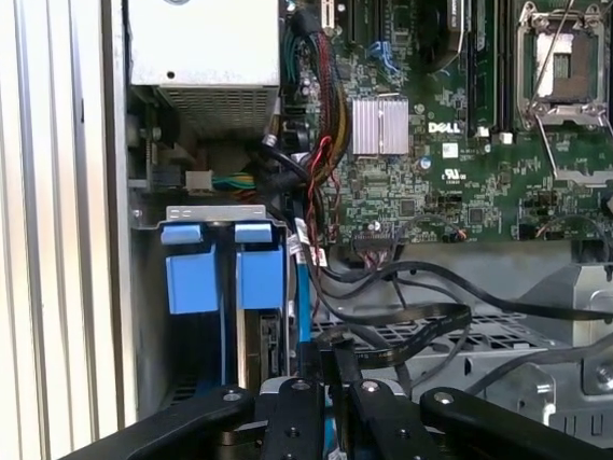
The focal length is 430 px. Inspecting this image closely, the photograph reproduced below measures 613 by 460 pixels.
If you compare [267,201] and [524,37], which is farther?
[524,37]

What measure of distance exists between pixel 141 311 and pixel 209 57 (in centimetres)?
11.6

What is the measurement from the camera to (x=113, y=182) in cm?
17.0

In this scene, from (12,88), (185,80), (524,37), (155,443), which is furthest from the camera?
(524,37)

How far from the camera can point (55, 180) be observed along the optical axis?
320 millimetres

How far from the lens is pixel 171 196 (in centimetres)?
21.5

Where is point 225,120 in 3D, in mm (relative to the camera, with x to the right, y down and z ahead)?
(-46, -63, 243)

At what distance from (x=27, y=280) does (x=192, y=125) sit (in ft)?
0.617

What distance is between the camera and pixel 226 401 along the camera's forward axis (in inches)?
4.05

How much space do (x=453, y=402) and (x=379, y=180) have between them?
24.8 cm

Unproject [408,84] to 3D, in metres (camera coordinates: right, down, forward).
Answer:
(0.080, -0.114, 0.335)

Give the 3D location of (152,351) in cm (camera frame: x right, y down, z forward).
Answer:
(-8.0, 6.3, 21.9)

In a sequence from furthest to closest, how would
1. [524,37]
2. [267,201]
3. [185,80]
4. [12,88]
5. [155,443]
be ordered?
1. [524,37]
2. [12,88]
3. [267,201]
4. [185,80]
5. [155,443]

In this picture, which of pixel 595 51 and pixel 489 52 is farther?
pixel 595 51

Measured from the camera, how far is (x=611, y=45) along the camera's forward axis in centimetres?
35.8

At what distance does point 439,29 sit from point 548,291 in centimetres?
19.2

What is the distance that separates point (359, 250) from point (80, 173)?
22.5 cm

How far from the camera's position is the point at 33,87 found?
1.032 feet

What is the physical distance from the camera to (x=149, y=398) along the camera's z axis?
211 mm

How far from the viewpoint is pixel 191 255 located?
0.615 ft

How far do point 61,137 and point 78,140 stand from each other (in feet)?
0.039

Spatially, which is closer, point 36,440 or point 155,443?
point 155,443

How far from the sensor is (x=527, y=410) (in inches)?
9.05
